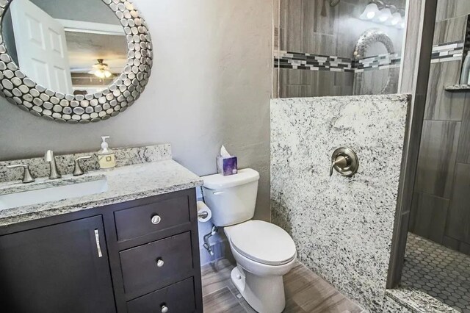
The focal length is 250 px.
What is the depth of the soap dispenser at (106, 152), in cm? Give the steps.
Endpoints: (103, 135), (108, 168)
Actual size ≈ 17.8 cm
Size in pixels = √((108 - 103)² + (168 - 135)²) = 33 px
Distance from the camera = focal length × actual size / size in pixels = 250 × 17.8 / 33 = 134.8 cm
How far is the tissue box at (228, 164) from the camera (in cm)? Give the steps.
Endpoints: (217, 165), (237, 165)
Actual size ≈ 13.5 cm
Size in pixels = 237 - 217 = 20 px
Distance from the camera = focal length × actual size / size in pixels = 250 × 13.5 / 20 = 168.8 cm
